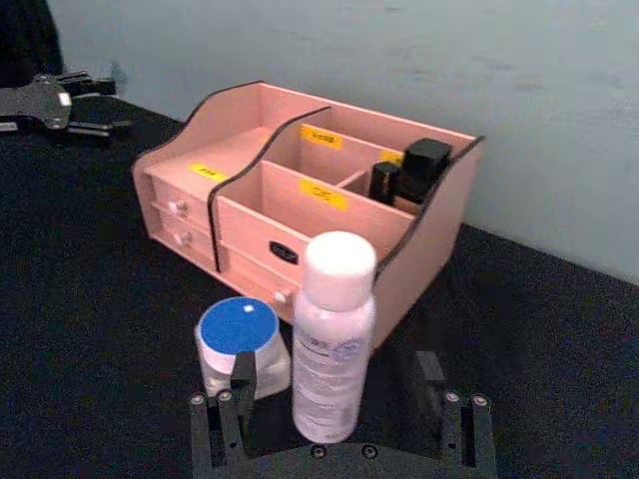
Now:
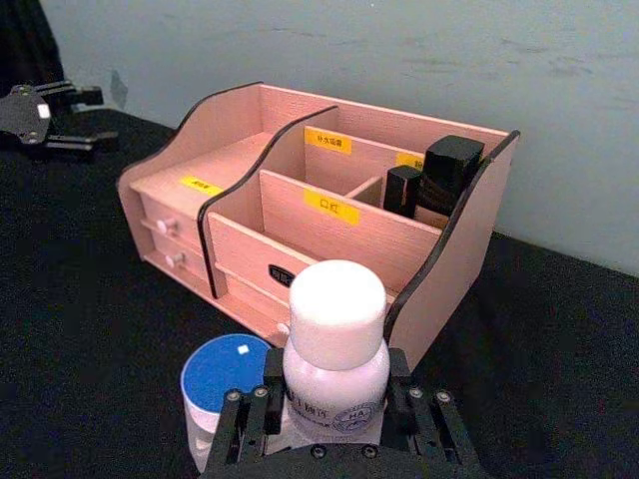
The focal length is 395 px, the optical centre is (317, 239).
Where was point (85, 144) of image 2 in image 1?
[102, 130]
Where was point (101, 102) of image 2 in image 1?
[113, 92]
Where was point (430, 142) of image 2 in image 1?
[409, 142]
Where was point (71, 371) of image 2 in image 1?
[94, 329]
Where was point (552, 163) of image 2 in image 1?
[514, 164]
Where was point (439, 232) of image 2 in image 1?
[413, 217]
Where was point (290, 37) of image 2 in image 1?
[287, 40]
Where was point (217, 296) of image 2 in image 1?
[220, 270]
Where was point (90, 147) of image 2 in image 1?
[106, 133]
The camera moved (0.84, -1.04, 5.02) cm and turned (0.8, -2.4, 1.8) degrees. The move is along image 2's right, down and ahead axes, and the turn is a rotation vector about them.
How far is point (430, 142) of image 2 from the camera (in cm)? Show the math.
In image 1: (409, 142)
Lens distortion: small
Corrected for the turn = (409, 142) rotated by (-0.8, 2.4, -1.8) degrees = (423, 144)
Shift in x = 423 - 430 = -7 px, too small to triangulate
Estimated depth ≈ 33.6 cm
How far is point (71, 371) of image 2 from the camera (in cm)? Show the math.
In image 1: (94, 329)
Lens distortion: small
Corrected for the turn = (94, 329) rotated by (-0.8, 2.4, -1.8) degrees = (118, 339)
Shift in x = 118 - 71 = 47 px
Pixels from centre = 118 - 317 = -199 px
Depth = (focal length · move right - pixels from centre · move ahead) / shift = (395 · 0.84 - (-199) · 5.02) / 47 = (331.8 - (-998.98)) / 47 = 1330.78 / 47 = 28.3 cm
